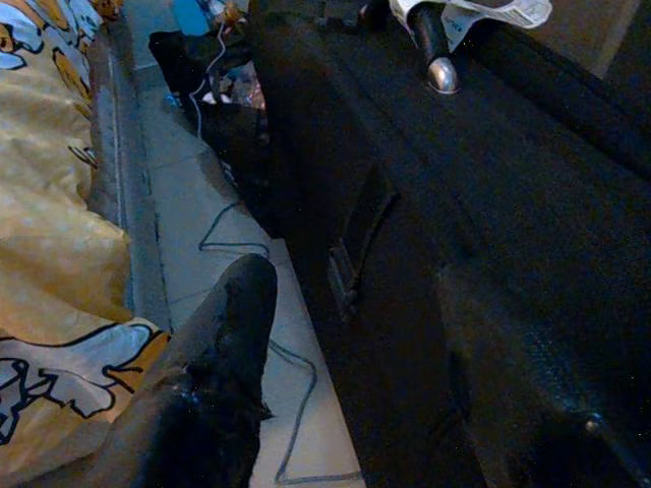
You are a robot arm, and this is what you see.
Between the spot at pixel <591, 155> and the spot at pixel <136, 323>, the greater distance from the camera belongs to the spot at pixel <136, 323>.
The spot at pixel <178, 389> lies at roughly 6.1 centimetres from the camera.
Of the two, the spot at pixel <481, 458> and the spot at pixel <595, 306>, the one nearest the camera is the spot at pixel <481, 458>.
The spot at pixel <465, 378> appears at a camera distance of 8.0 centimetres.
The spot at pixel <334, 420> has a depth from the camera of 72.1 centimetres.
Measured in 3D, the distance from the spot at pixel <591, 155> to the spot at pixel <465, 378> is 26.1 centimetres.
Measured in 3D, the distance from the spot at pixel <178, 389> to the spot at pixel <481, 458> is 5.8 centimetres.
